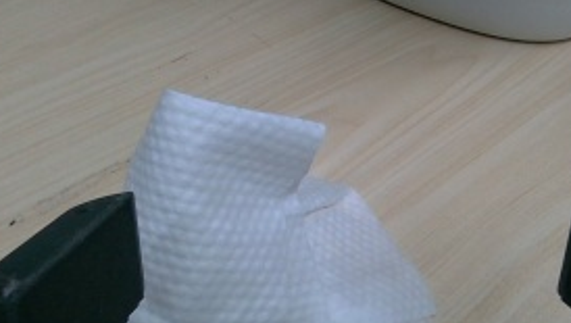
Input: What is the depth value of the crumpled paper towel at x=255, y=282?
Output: 12.7 centimetres
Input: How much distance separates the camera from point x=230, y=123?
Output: 11.7 centimetres
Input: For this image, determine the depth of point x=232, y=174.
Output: 12.3 centimetres
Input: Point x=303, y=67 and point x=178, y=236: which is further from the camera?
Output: point x=303, y=67
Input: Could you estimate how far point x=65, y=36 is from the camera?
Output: 29.0 centimetres
